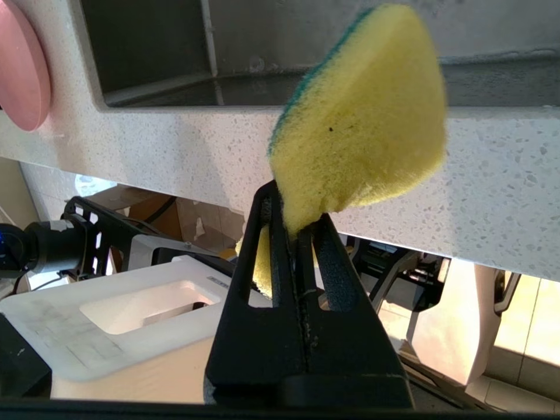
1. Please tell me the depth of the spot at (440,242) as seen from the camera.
11.0in.
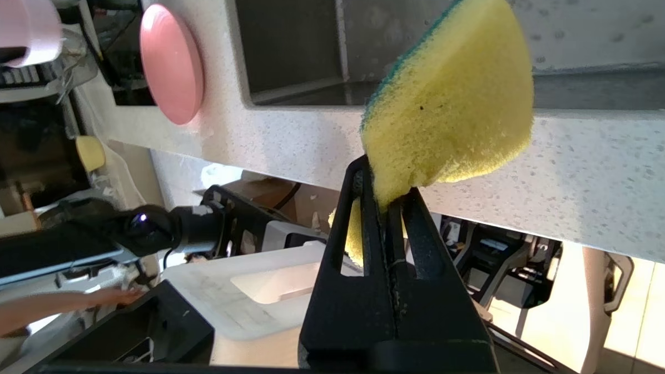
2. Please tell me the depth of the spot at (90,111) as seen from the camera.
46.9in.
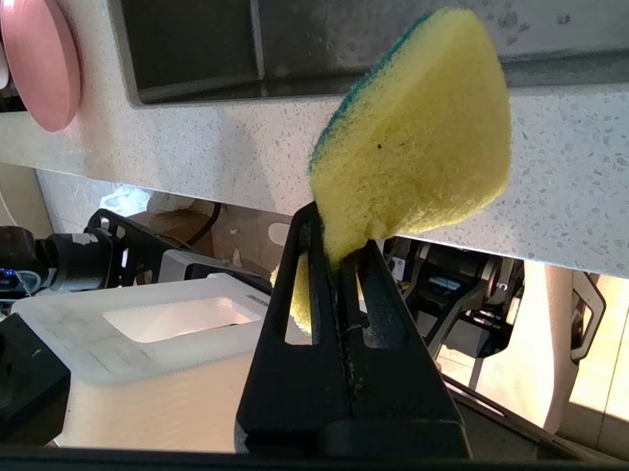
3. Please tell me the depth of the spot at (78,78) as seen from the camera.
21.4in.
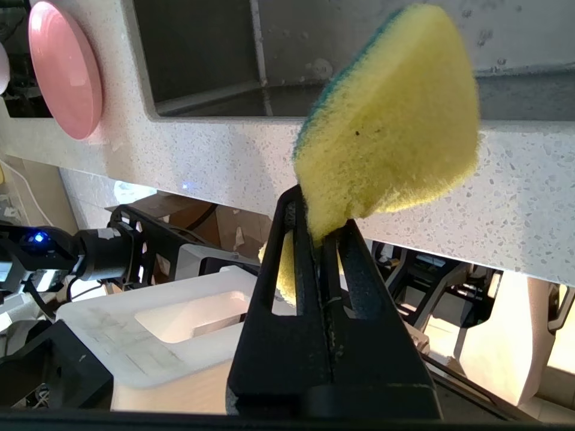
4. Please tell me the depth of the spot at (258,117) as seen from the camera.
15.6in.
